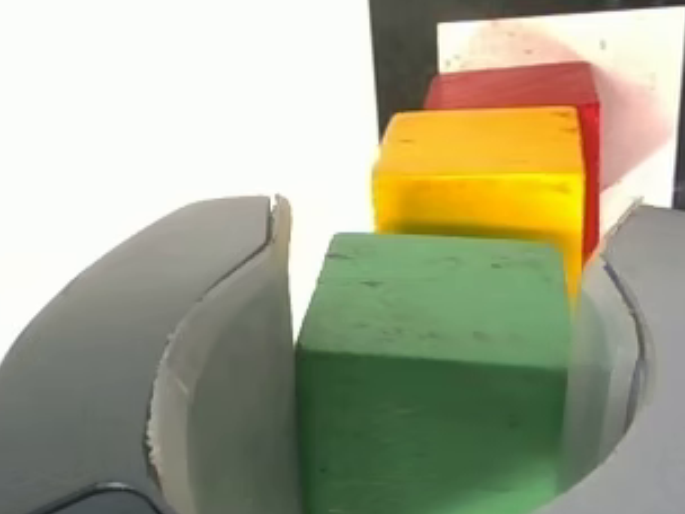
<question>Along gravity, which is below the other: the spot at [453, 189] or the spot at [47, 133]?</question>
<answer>The spot at [47, 133] is lower.</answer>
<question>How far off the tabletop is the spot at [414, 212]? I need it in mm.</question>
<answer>Its height is 81 mm.</answer>
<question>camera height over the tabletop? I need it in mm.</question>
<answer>It's 241 mm up.</answer>
